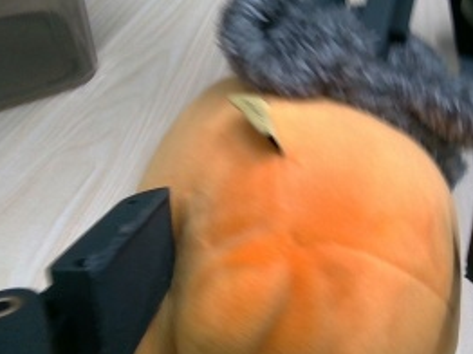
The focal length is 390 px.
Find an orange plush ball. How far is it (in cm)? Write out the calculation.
Pixel: (309, 311)
Edge pixels: (176, 238), (455, 257)
Span in the image = √((455 − 176)² + (257 − 238)²) = 280 px
Physical span ≈ 6.3 cm
Depth = focal length × physical span / span in the image = 390 × 6.3 / 280 = 8.8 cm
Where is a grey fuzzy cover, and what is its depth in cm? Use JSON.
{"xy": [296, 46], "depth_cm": 10.7}
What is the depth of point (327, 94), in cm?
11.1
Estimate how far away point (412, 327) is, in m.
0.09
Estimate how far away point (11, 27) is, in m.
0.22
